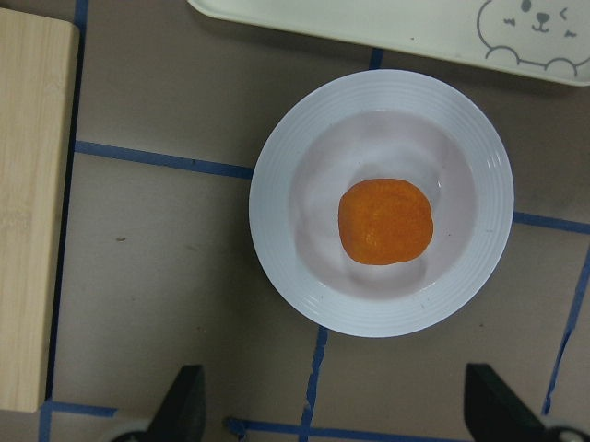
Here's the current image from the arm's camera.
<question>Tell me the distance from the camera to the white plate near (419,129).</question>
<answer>14 inches</answer>
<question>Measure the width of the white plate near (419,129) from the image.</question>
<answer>9 inches</answer>
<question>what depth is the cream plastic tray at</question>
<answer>15 inches</answer>
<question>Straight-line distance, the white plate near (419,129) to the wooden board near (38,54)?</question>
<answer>12 inches</answer>
